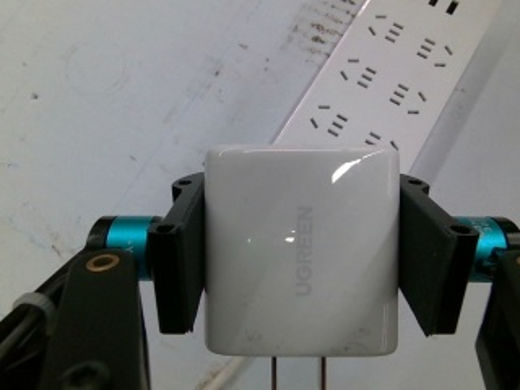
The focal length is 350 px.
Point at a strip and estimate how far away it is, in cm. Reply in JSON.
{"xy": [392, 73], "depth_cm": 24.6}
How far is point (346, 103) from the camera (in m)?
0.24
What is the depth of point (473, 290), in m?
0.24
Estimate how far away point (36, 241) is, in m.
0.26
